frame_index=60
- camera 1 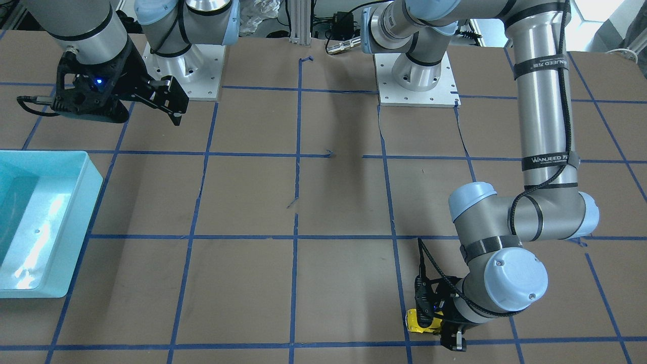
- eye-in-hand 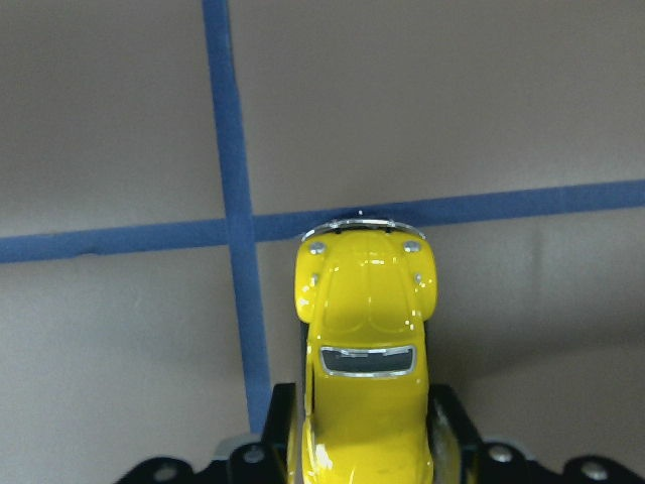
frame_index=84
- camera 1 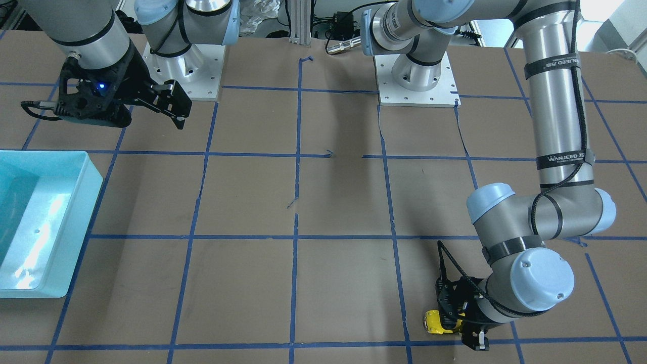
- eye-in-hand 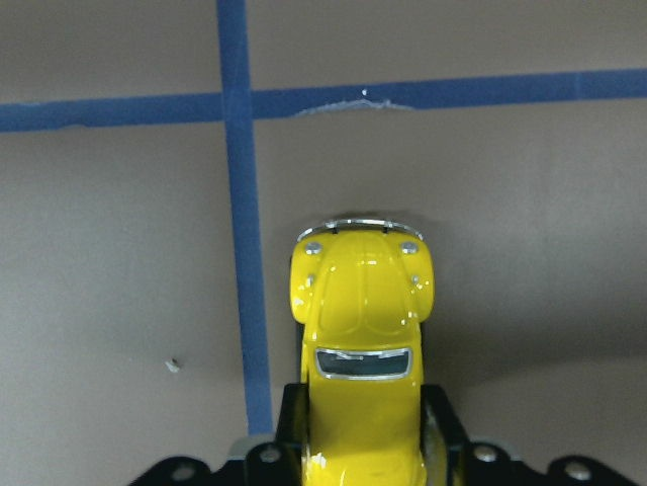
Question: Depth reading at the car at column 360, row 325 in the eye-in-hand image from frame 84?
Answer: 14.4 cm

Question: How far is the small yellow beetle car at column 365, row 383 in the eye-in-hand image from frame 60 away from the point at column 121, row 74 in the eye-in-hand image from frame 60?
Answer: 13.8 cm

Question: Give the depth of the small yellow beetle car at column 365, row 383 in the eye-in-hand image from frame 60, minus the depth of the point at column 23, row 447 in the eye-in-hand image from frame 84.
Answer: -4.9 cm

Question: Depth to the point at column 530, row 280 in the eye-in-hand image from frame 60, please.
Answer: 17.6 cm

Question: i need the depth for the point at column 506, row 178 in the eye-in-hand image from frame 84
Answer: 16.9 cm

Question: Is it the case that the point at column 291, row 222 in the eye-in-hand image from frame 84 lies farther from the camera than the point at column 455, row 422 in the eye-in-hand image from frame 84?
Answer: yep

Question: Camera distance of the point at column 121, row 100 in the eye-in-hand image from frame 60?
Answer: 17.1 cm

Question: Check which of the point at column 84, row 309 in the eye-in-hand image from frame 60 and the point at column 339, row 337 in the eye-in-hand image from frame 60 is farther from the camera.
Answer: the point at column 84, row 309 in the eye-in-hand image from frame 60

